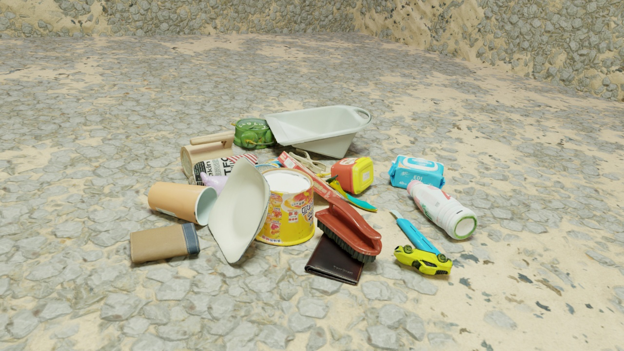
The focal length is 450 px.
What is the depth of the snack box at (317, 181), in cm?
98.6
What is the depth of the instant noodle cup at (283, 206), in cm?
88.0
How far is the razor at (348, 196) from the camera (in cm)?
101.0
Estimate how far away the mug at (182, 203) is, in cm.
89.3
